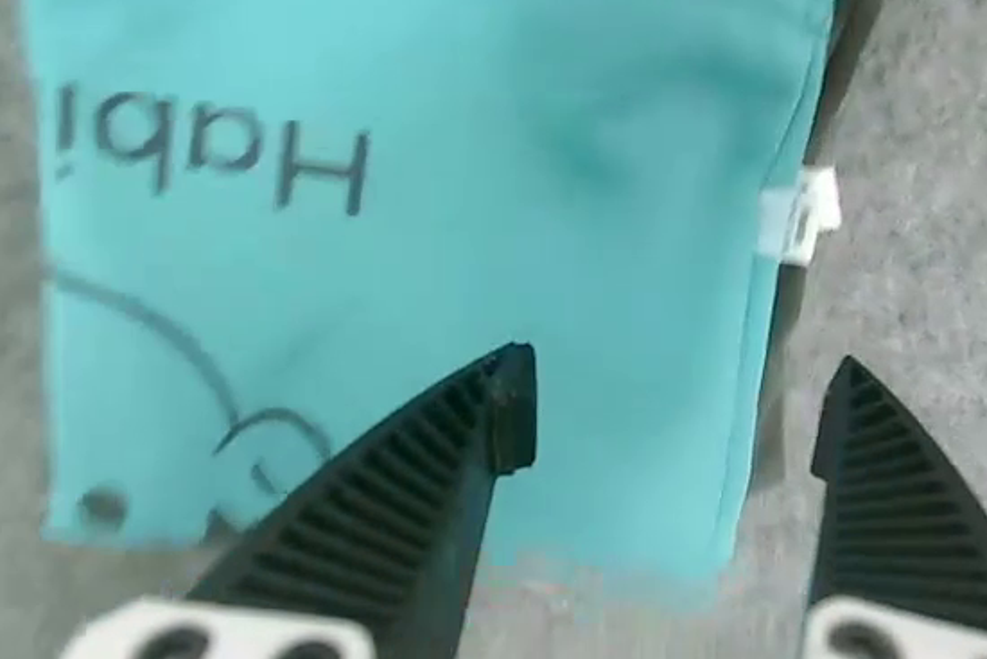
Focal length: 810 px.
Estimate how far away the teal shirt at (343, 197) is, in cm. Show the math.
True span ≈ 14.9 cm
Endpoints: (42, 197), (794, 197)
Span in pixels = 794 - 42 = 752 px
Distance from the camera = focal length * true span / span in pixels = 810 * 14.9 / 752 = 16.0 cm
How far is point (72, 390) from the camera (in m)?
0.16
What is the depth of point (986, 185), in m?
0.22
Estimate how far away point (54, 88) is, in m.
0.15
